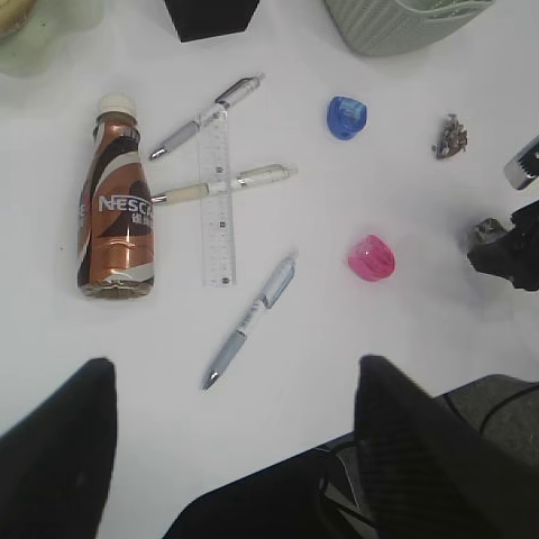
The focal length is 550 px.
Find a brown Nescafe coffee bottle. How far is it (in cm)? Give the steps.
Pixel: (116, 241)
Edge pixels: (82, 196), (149, 196)
Size in pixels = 149 − 82 = 67 px
Physical size ≈ 5.0 cm
Depth = focal length × physical size / size in pixels = 550 × 5.0 / 67 = 41.0 cm
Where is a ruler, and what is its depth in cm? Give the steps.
Pixel: (212, 139)
Edge pixels: (212, 108), (220, 286)
Size in pixels = √((220 − 212)² + (286 − 108)²) = 178 px
Physical size ≈ 16.5 cm
Depth = focal length × physical size / size in pixels = 550 × 16.5 / 178 = 51.0 cm
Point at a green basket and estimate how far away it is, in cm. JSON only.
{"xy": [377, 27], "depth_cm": 53.5}
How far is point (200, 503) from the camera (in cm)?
42.7
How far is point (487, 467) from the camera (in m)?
0.08
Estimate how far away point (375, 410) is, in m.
0.11
